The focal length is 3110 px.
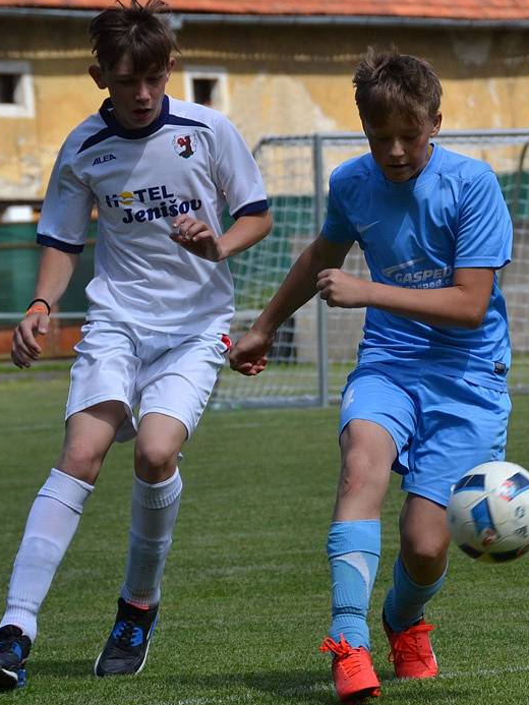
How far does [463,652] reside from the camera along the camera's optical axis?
366 inches

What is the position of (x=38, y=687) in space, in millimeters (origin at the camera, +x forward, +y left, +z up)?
(8881, 646, -955)

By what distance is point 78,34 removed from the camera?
2005 inches

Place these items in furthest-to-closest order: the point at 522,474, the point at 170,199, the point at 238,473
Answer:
the point at 238,473
the point at 170,199
the point at 522,474

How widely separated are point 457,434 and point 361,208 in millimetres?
743

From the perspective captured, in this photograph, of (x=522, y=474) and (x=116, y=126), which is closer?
(x=522, y=474)

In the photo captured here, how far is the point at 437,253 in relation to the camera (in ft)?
28.5

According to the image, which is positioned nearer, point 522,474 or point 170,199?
point 522,474

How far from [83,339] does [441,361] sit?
1.62 m

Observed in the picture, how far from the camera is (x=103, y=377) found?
9491 millimetres

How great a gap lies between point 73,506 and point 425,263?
1.38 m

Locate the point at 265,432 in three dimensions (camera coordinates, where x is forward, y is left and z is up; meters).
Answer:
(25.03, 0.00, -0.65)

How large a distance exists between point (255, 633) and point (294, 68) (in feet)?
145

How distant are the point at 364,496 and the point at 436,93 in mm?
1117

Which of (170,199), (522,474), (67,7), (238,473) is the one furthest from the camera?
(67,7)

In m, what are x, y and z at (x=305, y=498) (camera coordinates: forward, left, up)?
(17.14, -0.23, -0.81)

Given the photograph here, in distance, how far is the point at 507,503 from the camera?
26.3ft

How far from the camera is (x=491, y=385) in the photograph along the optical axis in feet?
28.8

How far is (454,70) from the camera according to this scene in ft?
185

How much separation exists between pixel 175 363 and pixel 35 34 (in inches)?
1618

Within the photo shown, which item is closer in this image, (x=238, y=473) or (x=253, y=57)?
(x=238, y=473)

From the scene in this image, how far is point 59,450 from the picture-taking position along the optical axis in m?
24.1

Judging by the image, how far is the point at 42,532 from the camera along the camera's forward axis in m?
9.17
